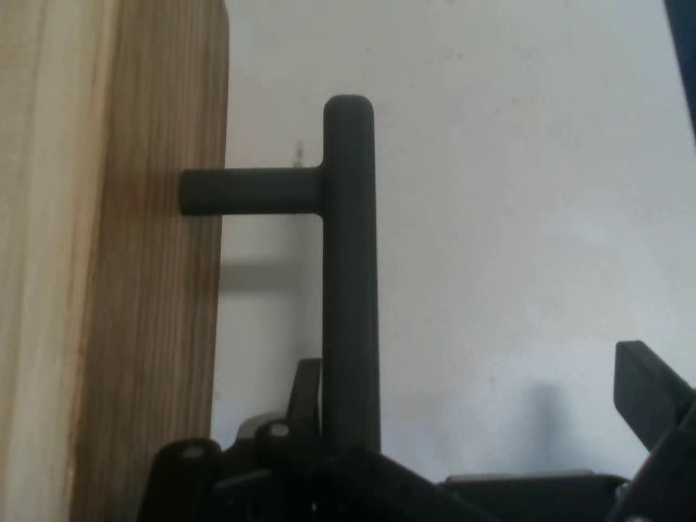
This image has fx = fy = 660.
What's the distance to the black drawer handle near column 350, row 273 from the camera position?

0.164 m.

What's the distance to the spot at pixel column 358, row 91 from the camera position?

0.273 m.

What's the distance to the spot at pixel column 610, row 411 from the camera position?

0.228 m.

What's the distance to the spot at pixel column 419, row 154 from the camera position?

0.263 m.

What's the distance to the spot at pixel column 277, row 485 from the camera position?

0.121 m.

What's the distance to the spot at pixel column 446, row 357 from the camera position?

0.238 m.

